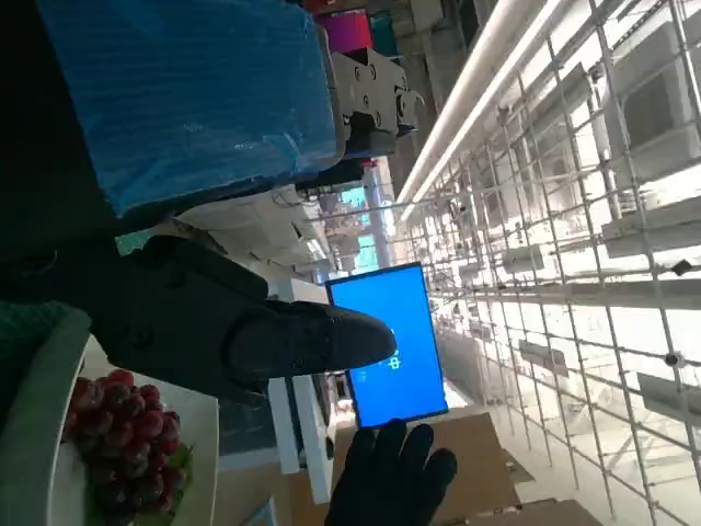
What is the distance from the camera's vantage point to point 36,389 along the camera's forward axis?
24.6 centimetres

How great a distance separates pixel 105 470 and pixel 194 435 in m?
0.145

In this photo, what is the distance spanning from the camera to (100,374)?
0.343m

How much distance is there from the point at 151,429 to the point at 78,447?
0.049 meters

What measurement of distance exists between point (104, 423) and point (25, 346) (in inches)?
2.76

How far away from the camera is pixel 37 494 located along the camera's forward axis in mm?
212

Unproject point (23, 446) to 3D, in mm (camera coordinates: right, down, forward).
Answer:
(-173, 96, 226)

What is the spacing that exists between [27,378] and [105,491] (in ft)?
0.365

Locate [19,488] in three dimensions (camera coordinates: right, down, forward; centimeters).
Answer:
(-16.6, 11.2, 21.5)

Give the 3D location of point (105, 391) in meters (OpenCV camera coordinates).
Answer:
(-0.167, 0.087, 0.293)

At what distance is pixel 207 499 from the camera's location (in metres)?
0.420

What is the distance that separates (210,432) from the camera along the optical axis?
45.6 cm

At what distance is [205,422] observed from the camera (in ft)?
1.500

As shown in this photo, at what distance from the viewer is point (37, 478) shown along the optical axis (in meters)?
0.215

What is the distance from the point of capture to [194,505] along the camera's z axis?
409 millimetres

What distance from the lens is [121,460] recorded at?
0.302m

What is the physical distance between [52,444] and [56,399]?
0.083 ft

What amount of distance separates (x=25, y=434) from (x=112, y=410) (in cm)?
6.4
